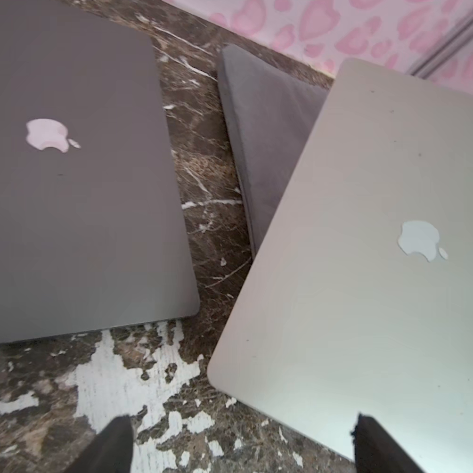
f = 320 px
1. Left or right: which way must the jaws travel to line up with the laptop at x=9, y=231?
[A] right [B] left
B
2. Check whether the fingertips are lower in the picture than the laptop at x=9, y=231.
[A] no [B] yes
B
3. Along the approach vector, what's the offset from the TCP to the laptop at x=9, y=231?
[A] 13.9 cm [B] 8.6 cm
A
